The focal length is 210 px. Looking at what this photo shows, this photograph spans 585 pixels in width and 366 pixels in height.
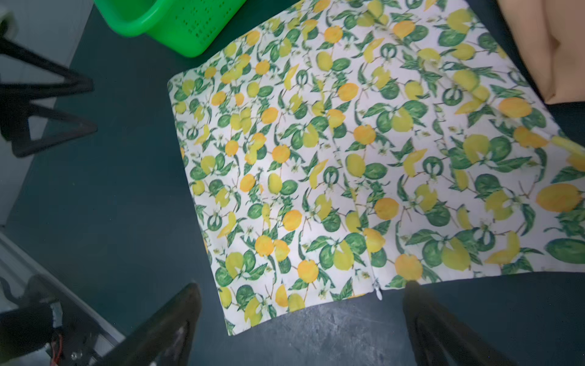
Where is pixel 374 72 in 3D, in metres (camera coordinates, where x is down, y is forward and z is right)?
(-0.117, 0.242, 0.089)

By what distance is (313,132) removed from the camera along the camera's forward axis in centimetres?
25.2

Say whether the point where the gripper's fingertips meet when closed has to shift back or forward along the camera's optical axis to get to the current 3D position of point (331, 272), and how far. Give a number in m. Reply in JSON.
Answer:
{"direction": "forward", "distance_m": 0.125}

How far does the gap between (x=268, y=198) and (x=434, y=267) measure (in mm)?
185

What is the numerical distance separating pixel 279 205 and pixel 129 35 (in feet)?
0.865

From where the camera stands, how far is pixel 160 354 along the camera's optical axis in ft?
0.254

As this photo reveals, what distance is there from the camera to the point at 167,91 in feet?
1.153

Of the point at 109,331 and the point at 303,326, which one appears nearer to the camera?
the point at 303,326

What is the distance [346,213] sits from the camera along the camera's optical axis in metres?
0.226

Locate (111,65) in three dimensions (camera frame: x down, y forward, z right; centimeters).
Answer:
(-21.5, 41.9, -38.2)

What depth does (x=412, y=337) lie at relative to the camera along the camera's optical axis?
3.25 inches

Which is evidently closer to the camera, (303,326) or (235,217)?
(303,326)

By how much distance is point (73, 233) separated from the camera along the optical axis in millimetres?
357

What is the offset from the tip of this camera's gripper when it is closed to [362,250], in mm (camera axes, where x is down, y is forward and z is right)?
(20, 120, 67)

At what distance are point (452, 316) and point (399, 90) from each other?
22.0cm

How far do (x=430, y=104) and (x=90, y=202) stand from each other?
53.7 centimetres

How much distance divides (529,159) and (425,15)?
17.8cm

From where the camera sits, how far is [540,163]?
0.183m

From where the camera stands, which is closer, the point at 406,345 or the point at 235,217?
the point at 406,345

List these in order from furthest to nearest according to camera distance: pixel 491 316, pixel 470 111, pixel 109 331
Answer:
pixel 109 331 > pixel 470 111 > pixel 491 316

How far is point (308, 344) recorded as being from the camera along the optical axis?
21.4 centimetres

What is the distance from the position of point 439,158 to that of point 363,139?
77 millimetres

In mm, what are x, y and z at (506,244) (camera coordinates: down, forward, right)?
(55, 180, 182)

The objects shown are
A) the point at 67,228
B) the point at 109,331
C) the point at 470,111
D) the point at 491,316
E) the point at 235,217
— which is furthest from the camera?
the point at 67,228

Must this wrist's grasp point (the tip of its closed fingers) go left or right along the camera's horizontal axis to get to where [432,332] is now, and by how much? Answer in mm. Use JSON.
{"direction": "right", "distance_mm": 46}

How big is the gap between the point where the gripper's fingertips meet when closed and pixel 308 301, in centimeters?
14.7

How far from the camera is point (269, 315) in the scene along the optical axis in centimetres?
23.0
